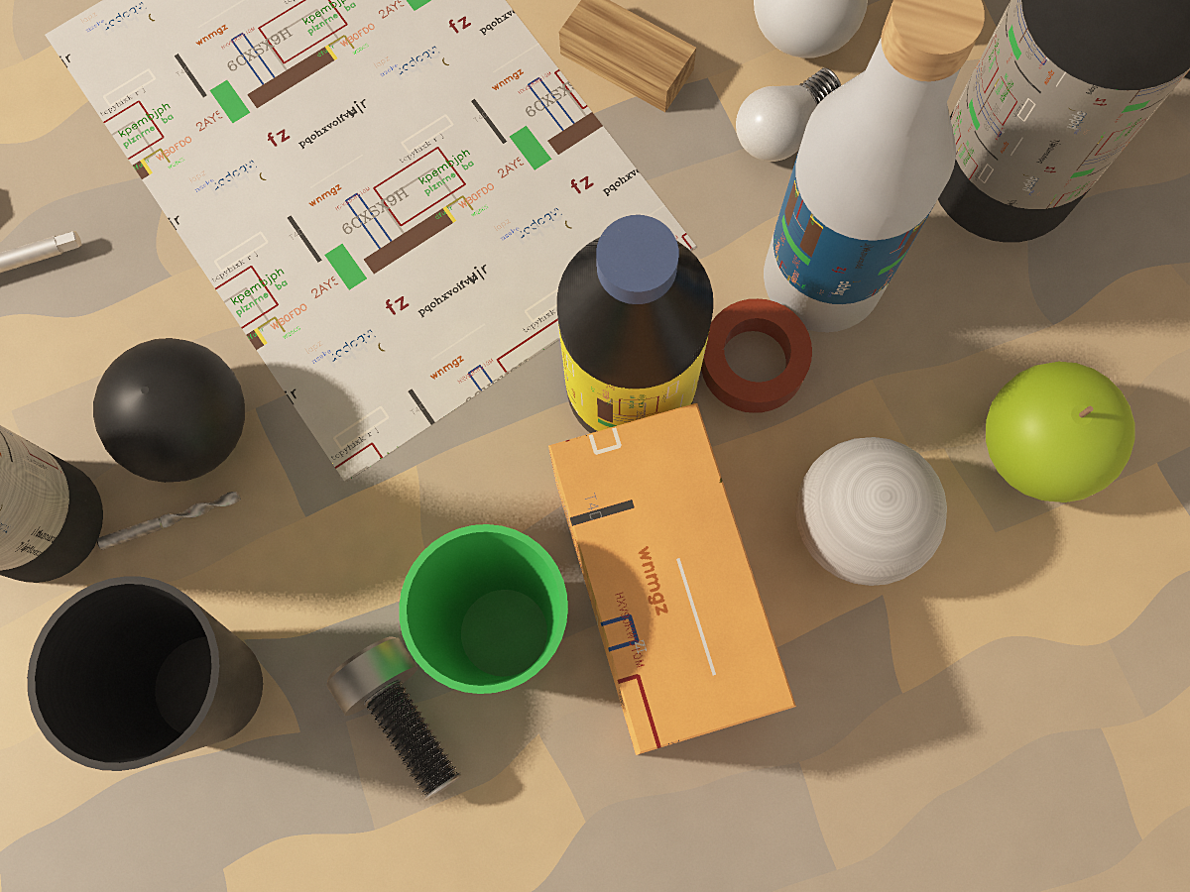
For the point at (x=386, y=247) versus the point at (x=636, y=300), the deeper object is the point at (x=386, y=247).
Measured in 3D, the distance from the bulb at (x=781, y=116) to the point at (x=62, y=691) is 41 cm.
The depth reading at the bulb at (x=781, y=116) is 62 cm.
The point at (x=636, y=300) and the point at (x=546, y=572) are 12 cm apart.
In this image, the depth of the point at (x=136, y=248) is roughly 65 cm.
